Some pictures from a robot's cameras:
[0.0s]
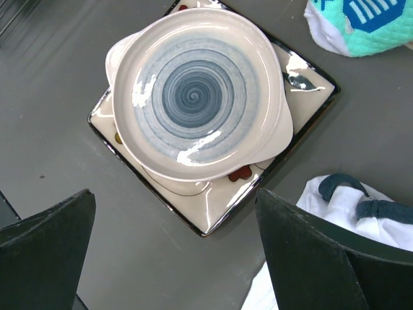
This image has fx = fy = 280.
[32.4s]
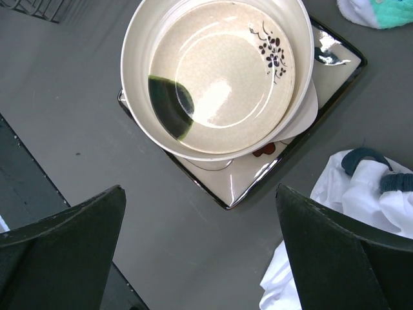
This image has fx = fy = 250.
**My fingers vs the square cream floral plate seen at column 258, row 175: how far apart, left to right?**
2.4 inches to the right

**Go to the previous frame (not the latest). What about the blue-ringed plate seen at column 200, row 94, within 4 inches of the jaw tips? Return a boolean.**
False

